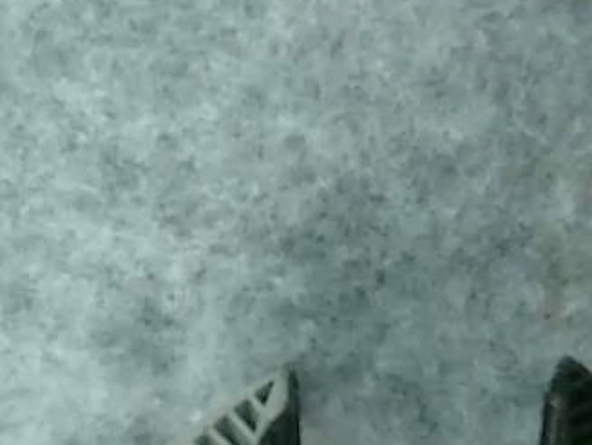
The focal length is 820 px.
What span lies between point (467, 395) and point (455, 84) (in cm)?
4.4

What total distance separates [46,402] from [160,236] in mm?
30

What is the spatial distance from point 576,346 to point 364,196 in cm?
3.7

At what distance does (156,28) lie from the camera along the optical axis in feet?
0.362

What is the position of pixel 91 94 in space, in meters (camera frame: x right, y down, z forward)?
(-0.026, -0.016, 0.112)

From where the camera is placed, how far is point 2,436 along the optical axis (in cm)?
12.2

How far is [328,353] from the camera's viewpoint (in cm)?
11.6

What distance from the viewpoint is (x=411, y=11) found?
10.7 cm

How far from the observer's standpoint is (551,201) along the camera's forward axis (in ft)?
0.359

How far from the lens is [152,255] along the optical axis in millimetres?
115

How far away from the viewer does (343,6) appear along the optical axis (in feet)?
0.354

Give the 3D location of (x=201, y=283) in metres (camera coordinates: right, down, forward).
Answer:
(-0.013, 0.008, 0.115)

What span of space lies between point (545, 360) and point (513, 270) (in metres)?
0.014

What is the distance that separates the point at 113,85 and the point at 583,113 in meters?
0.062

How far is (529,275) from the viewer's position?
0.365 feet

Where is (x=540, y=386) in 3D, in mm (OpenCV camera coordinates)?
(35, 24, 114)

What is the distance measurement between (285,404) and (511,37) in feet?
0.186

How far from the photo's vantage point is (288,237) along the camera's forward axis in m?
0.113
